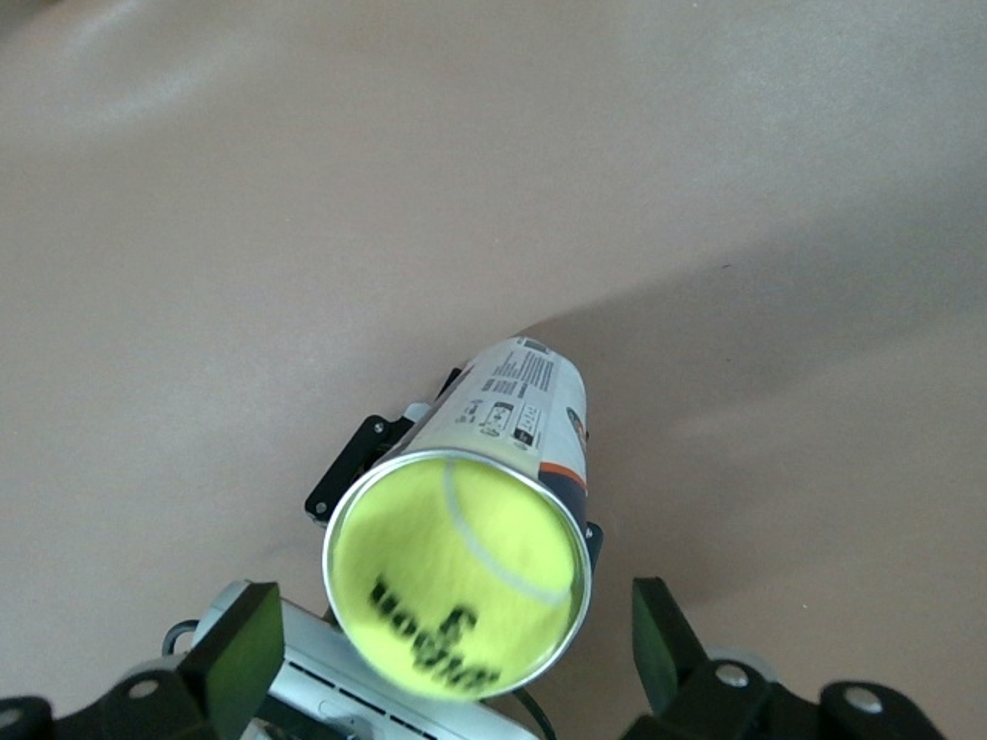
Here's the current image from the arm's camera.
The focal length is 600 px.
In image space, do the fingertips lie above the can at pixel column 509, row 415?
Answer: No.
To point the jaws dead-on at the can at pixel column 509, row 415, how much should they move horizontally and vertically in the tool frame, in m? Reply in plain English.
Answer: In gripper coordinates, pointing the fingers straight at the can at pixel column 509, row 415 calls for a shift of 0.015 m to the right and 0.043 m up.
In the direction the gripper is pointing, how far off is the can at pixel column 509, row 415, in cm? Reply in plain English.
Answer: The approach-axis offset between the TCP and the can at pixel column 509, row 415 is 2.9 cm.
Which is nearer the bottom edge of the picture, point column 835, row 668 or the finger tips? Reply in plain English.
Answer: Point column 835, row 668 is closer to the bottom edge than the finger tips.
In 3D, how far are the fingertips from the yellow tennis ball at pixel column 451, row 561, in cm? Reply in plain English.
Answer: From the fingertips, the distance to the yellow tennis ball at pixel column 451, row 561 comes to 1.5 cm.
